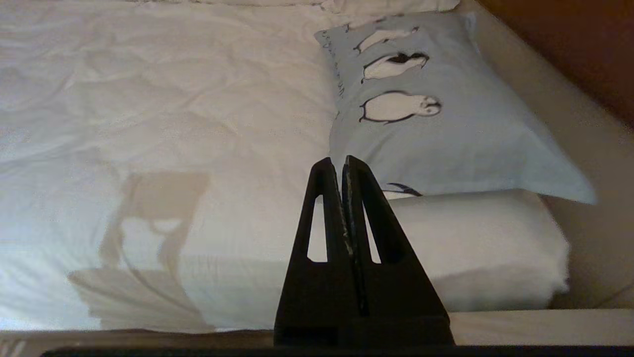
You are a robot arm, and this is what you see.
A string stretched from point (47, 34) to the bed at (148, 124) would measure 57 cm.
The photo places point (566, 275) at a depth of 50 cm.
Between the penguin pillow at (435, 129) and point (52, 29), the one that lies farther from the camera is point (52, 29).
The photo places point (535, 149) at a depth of 43 cm.
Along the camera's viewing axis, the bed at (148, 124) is 63 cm out.
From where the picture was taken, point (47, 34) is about 88 cm away.
